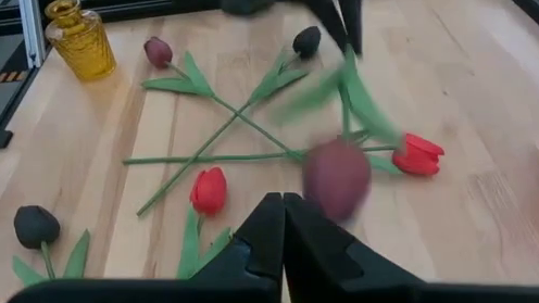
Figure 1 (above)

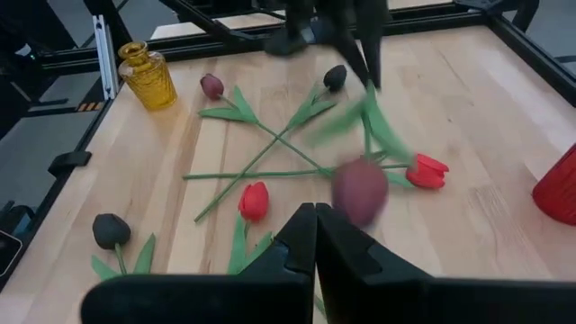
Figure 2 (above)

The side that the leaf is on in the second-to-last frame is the left.
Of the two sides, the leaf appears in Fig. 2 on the left.
